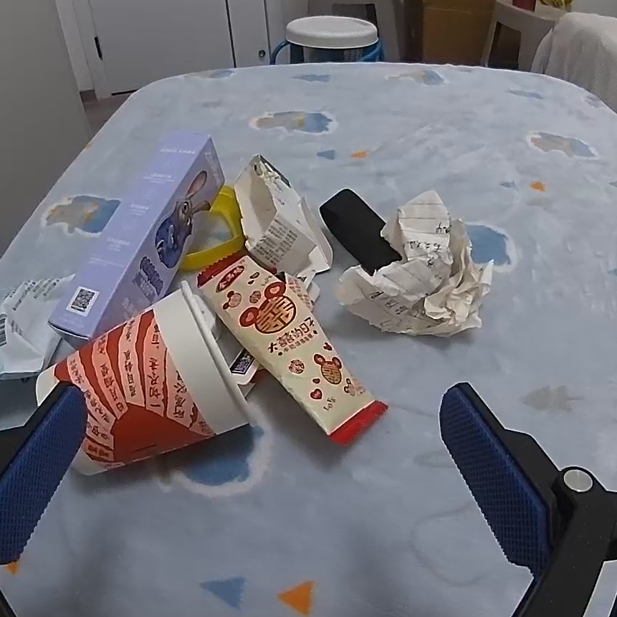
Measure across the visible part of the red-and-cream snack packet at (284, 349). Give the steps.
True span ≈ 3.3 cm
Endpoints: (264, 367), (317, 322)
Apparent span = √((317 - 264)² + (367 - 322)²) = 70 px
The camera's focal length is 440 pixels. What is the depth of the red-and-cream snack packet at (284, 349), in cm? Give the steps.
Depth = focal length × true span / apparent span = 440 × 3.3 / 70 = 20.7 cm
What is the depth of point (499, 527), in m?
0.070
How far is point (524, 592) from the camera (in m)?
0.121
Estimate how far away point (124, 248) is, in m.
0.228
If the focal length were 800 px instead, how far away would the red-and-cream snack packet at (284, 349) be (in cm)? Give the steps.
Depth = focal length × true span / apparent span = 800 × 3.3 / 70 = 37.7 cm
